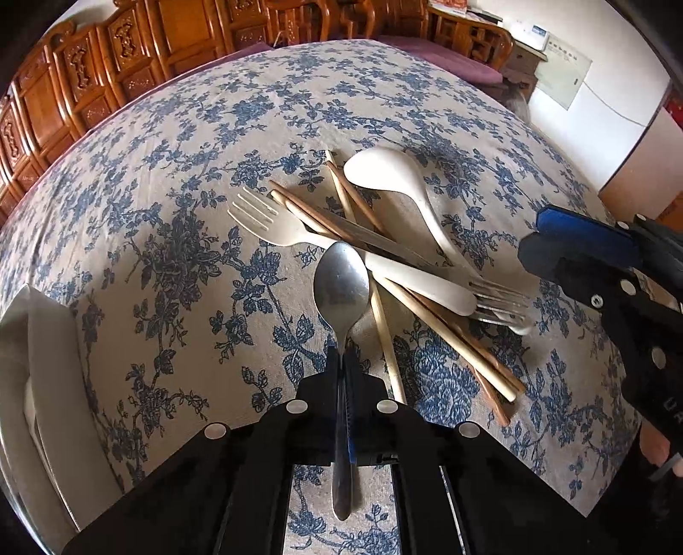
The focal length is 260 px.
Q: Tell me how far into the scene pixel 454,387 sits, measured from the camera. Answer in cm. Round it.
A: 12 cm
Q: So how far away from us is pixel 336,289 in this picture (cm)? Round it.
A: 14 cm
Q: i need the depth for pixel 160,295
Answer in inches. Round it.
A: 6 in
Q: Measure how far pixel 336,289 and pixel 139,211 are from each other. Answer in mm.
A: 187 mm
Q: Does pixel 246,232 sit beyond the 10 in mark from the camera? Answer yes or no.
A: no
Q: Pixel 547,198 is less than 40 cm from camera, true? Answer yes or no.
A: yes
